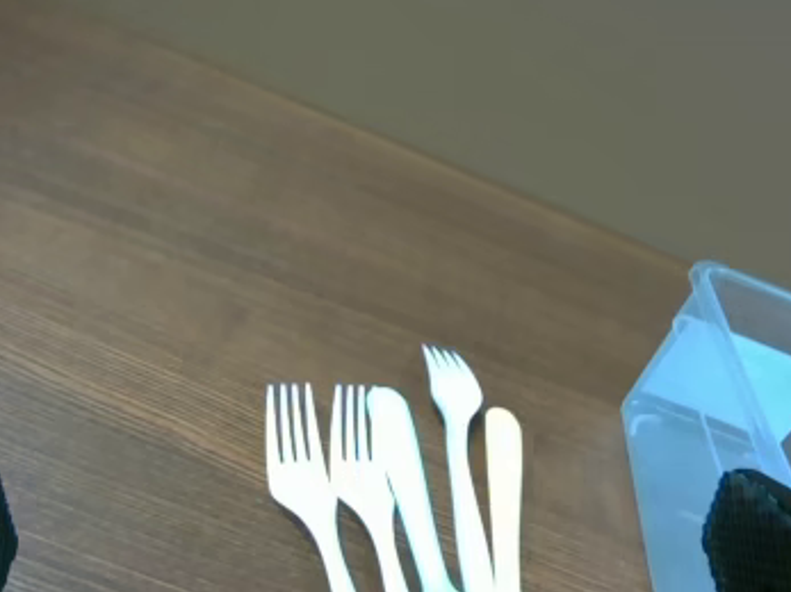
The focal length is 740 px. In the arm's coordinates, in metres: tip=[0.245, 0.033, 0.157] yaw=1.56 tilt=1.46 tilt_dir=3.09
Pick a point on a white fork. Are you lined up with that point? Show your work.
White fork: at (302, 490)
Spot straight below the gripper: below the picture
Offset right in the picture ≈ 0.034 m
Offset up in the picture ≈ 0.138 m
Picture right, in the arm's axes = (cos(yaw), sin(yaw)) = (cos(1.56), sin(1.56)) = (0.011, 1.000)
Picture up, in the arm's axes = (-sin(yaw), cos(yaw)) = (-1.000, 0.011)
Move = offset right × picture right + offset up × picture up = 0.034 × (0.011, 1.000) + 0.138 × (-1.000, 0.011) = (-0.138, 0.036) m
New position = tip + move = (0.245, 0.033) + (-0.138, 0.036) = (0.107, 0.069) m
Distance to move = √((-0.138)² + 0.036²) = 0.143 m
Lined up (within 0.02 m)? 0.143 ≥ 0.02, so no
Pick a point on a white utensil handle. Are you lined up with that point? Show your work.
White utensil handle: at (504, 431)
Spot straight below the gripper: below the picture
Offset right in the picture ≈ 0.133 m
Offset up in the picture ≈ 0.197 m
Picture right, in the arm's axes = (cos(yaw), sin(yaw)) = (cos(1.56), sin(1.56)) = (0.011, 1.000)
Picture up, in the arm's axes = (-sin(yaw), cos(yaw)) = (-1.000, 0.011)
Move = offset right × picture right + offset up × picture up = 0.133 × (0.011, 1.000) + 0.197 × (-1.000, 0.011) = (-0.196, 0.135) m
New position = tip + move = (0.245, 0.033) + (-0.196, 0.135) = (0.049, 0.168) m
Distance to move = √((-0.196)² + 0.135²) = 0.238 m
Lined up (within 0.02 m)? 0.238 ≥ 0.02, so no
